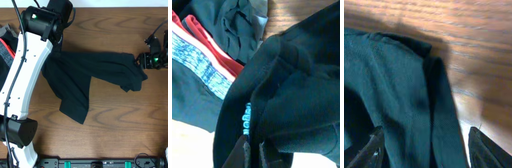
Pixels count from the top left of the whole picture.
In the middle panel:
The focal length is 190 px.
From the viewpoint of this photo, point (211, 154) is 18.0 in away.
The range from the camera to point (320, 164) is 14.0 in.
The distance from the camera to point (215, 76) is 10.8 in.
